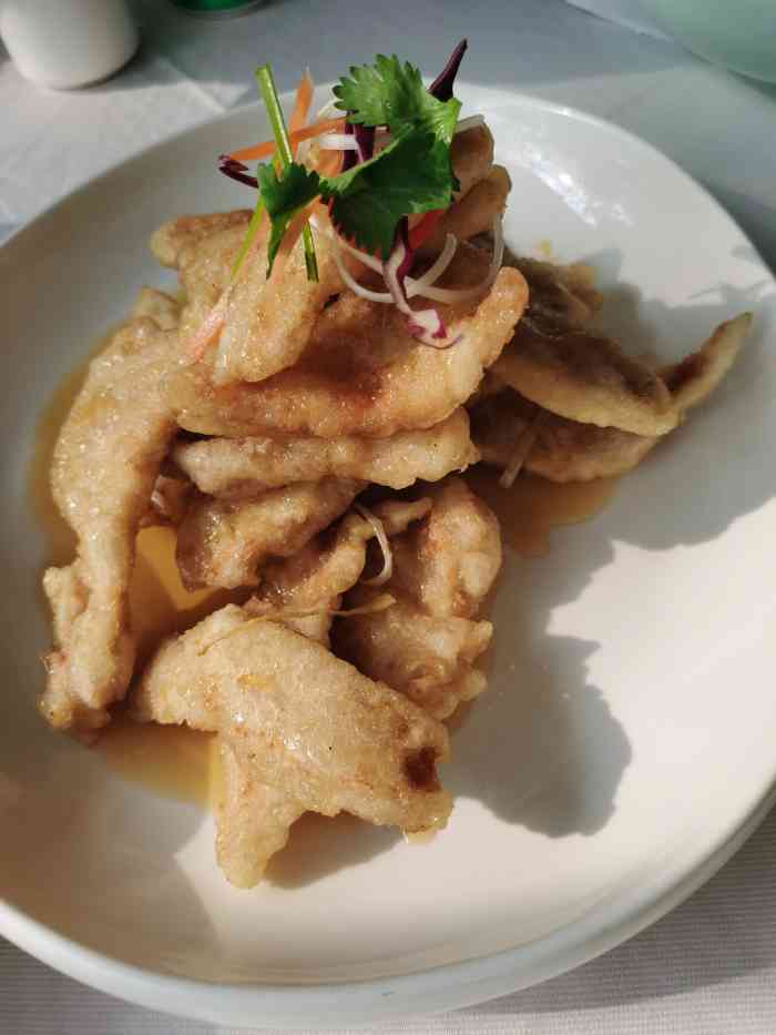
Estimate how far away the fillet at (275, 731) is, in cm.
19.8
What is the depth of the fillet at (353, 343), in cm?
22.1
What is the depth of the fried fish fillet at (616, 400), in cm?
24.4
